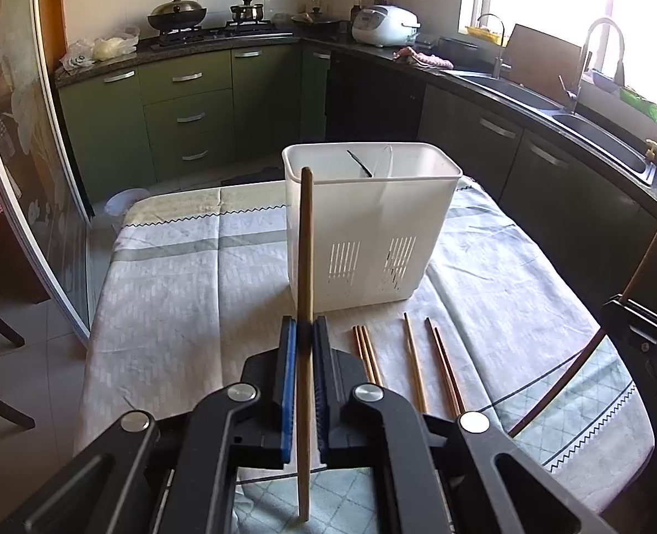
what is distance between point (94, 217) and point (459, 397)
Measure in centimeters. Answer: 186.9
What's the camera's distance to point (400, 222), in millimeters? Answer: 277
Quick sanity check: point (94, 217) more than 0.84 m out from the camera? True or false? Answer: true
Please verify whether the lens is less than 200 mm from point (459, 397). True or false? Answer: false
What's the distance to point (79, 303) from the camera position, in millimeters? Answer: 954
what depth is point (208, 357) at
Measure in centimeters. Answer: 29.7
